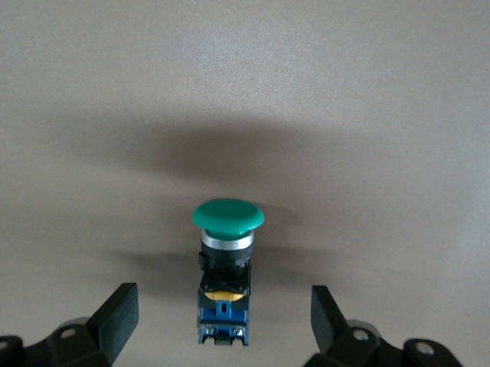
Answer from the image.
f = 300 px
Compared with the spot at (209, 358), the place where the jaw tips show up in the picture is higher.
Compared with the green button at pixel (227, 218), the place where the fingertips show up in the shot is lower.
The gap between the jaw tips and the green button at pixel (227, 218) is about 42 millimeters.
